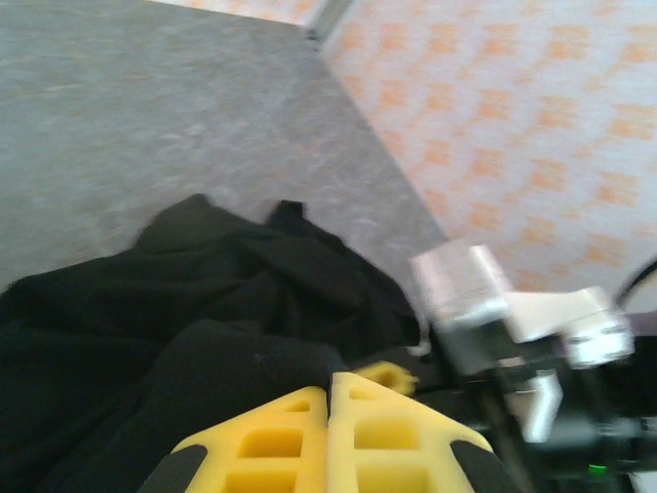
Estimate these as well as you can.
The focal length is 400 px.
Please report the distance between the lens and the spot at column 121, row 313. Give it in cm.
~27.7 cm
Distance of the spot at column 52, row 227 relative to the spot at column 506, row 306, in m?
~0.340 m
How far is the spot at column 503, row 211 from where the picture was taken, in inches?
~27.1 in
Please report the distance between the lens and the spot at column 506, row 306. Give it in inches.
~5.4 in
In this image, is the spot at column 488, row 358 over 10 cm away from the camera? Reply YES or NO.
YES
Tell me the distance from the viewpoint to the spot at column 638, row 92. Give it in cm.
~53.5 cm
